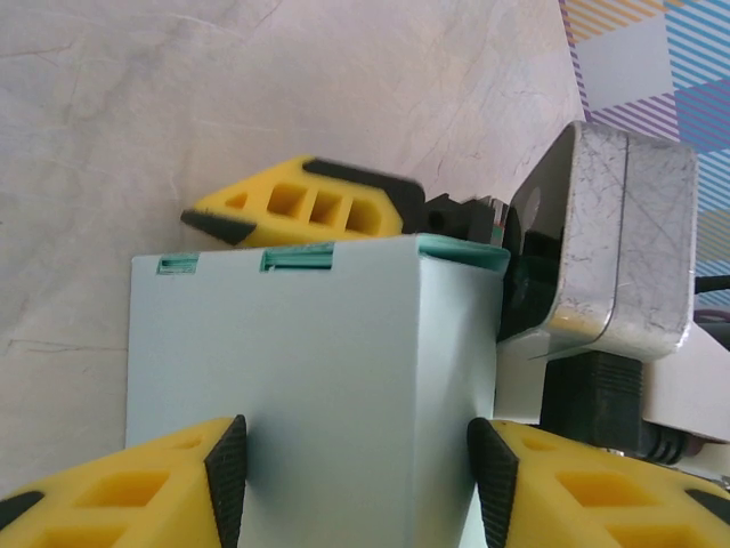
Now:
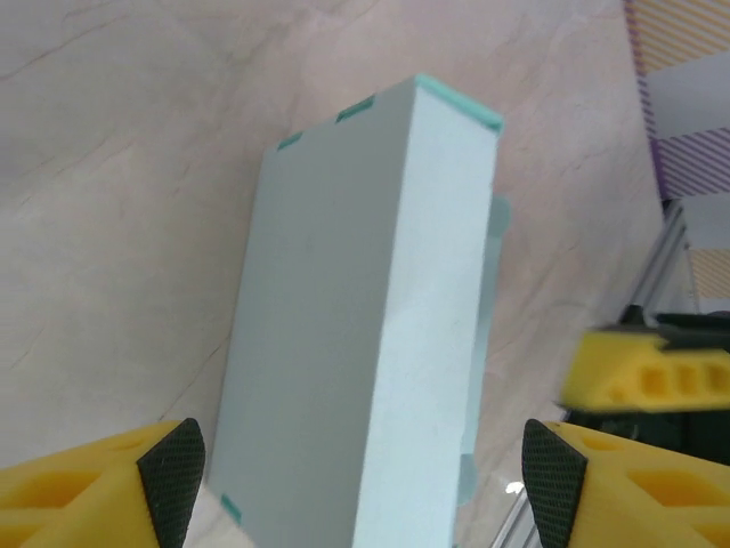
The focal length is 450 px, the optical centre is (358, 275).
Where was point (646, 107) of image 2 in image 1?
[578, 80]
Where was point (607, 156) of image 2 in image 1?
[551, 142]
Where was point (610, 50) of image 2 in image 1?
[544, 24]
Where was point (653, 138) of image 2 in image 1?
[586, 111]
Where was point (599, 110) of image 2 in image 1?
[540, 93]
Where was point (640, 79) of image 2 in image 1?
[571, 50]
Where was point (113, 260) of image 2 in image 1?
out of view
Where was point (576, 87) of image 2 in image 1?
[517, 71]
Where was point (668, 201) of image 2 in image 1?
hidden
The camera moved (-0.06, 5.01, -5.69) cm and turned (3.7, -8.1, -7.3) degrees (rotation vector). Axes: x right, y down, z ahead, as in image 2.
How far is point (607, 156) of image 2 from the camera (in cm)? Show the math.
Match in image 1: (551, 142)
Lens distortion: small
Without the rotation = (551, 142) rotated by (-3.7, 8.1, 7.3) degrees = (643, 195)
Parallax in y = 195 - 156 = 39 px
Pixels from centre = 195 - 275 = -80 px
Depth = (focal length * move down - pixels from centre * move ahead) / parallax = (450 * 5.01 - (-80) * (-5.69)) / 39 = (2254.5 - 455.2) / 39 = 1799.3 / 39 = 46.1 cm
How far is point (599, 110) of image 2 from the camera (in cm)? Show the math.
Match in image 1: (540, 93)
Lens distortion: small
Without the rotation = (540, 93) rotated by (-3.7, 8.1, 7.3) degrees = (635, 144)
Parallax in x = 635 - 599 = 36 px
Pixels from centre = 635 - 358 = 277 px
Depth = (focal length * move right - pixels from centre * move ahead) / parallax = (450 * (-0.06) - 277 * (-5.69)) / 36 = (-27 - (-1576.13)) / 36 = 1549.13 / 36 = 43.0 cm
